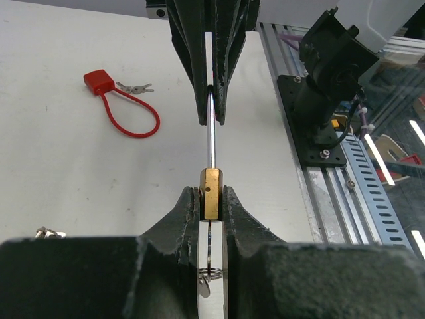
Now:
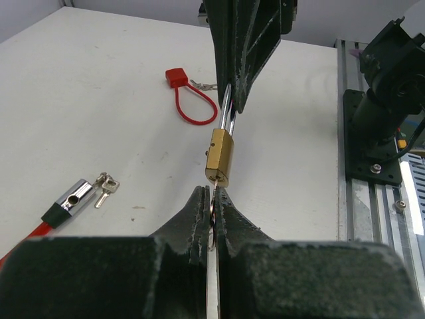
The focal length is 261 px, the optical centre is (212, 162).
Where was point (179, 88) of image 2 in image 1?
[106, 95]
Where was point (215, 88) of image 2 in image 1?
[149, 89]
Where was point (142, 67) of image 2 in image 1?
[48, 72]
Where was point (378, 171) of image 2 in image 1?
[327, 156]
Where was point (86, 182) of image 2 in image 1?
hidden
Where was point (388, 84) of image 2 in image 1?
[331, 75]
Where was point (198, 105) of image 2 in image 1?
[135, 113]
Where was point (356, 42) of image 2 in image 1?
[272, 24]
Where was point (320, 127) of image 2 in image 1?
[266, 119]
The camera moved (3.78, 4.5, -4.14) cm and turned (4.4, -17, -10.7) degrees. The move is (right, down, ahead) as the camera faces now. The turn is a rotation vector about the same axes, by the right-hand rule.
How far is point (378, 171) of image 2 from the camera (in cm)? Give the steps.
Same point in image 1: (327, 156)
Lens distortion: small
Without the rotation = (327, 156) rotated by (-4.4, 17, 10.7) degrees = (434, 211)
Parallax in x = 434 − 378 = 56 px
Pixels from centre = 434 − 212 = 222 px
Depth = (focal length × move right − pixels from centre × move ahead) / parallax = (261 × 3.78 − 222 × (-4.14)) / 56 = (986.58 − (-919.08)) / 56 = 1905.66 / 56 = 34.0 cm
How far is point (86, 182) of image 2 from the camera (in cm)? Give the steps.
Same point in image 1: hidden, so can't triangulate
Depth by eye ≈ 31.0 cm
